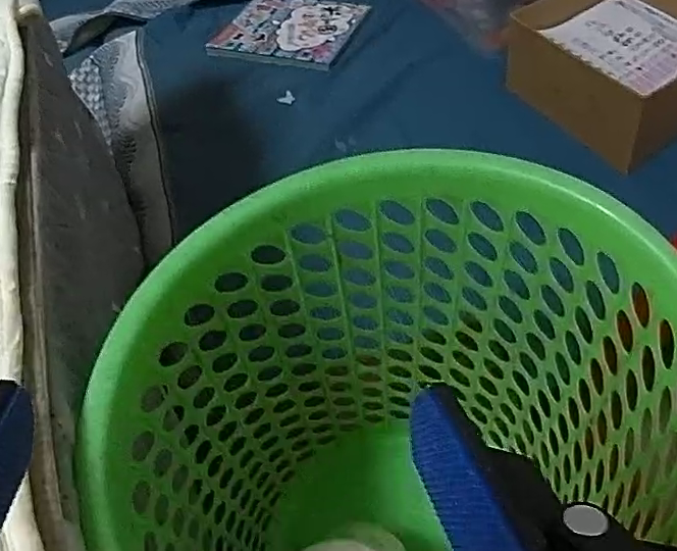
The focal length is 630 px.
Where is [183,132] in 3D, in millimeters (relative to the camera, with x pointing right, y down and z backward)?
(-201, -187, -789)

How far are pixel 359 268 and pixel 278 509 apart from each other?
0.191m

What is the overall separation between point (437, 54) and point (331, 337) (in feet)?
1.903

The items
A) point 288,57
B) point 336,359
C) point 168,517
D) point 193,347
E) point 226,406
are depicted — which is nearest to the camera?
point 168,517

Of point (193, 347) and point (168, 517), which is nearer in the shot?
point (168, 517)

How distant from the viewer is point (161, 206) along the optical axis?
713 millimetres

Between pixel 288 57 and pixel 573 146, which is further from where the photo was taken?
pixel 288 57

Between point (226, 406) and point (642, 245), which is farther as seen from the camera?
point (226, 406)

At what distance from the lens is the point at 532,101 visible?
734 mm

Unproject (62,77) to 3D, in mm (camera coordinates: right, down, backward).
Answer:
(-224, -164, -464)

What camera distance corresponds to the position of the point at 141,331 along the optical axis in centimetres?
25.8

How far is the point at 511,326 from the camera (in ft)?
1.178

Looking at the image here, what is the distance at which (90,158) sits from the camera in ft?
1.603

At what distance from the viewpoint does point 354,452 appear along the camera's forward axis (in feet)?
1.494

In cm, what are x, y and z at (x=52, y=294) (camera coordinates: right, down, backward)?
(-12.5, 1.0, -25.8)

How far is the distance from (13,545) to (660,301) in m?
0.273

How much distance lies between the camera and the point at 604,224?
0.277 meters

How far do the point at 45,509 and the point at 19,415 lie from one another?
0.339 ft

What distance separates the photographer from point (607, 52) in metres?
0.702

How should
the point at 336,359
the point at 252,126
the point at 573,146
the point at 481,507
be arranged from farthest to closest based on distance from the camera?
the point at 252,126 → the point at 573,146 → the point at 336,359 → the point at 481,507

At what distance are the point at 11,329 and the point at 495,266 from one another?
9.52 inches

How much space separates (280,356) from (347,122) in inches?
18.18

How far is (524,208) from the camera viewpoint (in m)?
0.303
